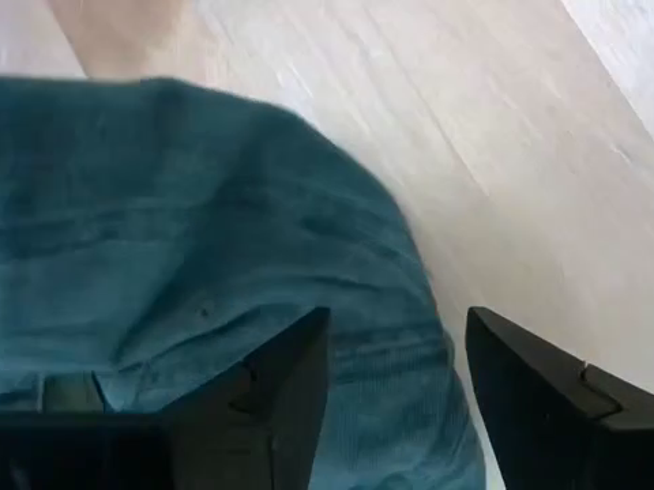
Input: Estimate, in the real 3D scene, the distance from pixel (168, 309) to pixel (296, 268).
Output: 1.8 inches.
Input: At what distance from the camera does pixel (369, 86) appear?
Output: 5.6 inches.
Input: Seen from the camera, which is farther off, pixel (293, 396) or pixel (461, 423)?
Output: Pixel (461, 423).
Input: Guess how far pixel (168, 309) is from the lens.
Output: 5.8 inches.
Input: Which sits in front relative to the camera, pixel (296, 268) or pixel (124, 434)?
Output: Pixel (124, 434).
